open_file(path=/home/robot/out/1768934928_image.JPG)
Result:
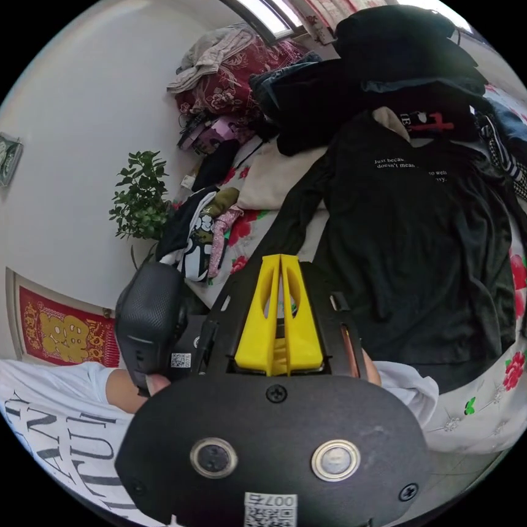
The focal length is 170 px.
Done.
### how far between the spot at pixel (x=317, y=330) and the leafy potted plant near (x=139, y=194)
I get 39 inches.

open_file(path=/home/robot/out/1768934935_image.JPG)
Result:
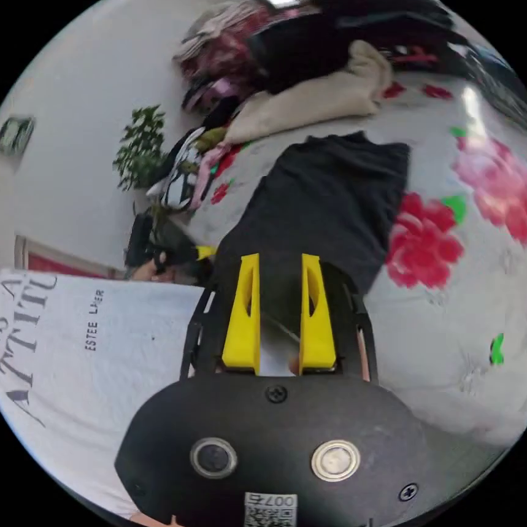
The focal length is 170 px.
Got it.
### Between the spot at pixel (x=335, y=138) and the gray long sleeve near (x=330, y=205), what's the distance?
6 inches or so.

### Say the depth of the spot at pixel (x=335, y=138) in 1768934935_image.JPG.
About 10 inches.

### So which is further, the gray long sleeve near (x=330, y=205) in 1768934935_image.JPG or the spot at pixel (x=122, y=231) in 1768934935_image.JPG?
The farther one is the spot at pixel (x=122, y=231) in 1768934935_image.JPG.

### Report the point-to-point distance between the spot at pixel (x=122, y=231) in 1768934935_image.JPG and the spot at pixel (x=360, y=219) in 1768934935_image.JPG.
56 inches

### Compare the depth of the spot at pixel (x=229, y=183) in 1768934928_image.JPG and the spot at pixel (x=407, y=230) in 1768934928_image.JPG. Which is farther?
The spot at pixel (x=229, y=183) in 1768934928_image.JPG is deeper.

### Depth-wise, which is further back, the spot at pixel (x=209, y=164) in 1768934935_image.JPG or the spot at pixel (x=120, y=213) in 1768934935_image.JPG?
The spot at pixel (x=120, y=213) in 1768934935_image.JPG, by depth.

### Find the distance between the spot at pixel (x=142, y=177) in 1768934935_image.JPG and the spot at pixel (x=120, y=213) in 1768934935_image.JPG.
Close to 23 inches.

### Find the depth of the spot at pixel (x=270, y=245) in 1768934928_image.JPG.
I'd estimate 19 inches.

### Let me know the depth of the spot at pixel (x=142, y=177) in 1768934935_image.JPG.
24 inches or so.

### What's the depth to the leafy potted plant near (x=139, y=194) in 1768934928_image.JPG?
28 inches or so.

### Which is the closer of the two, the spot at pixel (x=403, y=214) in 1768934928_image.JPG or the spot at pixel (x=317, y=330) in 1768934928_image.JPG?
It looks like the spot at pixel (x=317, y=330) in 1768934928_image.JPG is nearer.

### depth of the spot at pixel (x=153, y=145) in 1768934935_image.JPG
The camera is 27 inches from the spot at pixel (x=153, y=145) in 1768934935_image.JPG.

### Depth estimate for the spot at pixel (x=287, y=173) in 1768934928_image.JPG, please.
Roughly 20 inches.

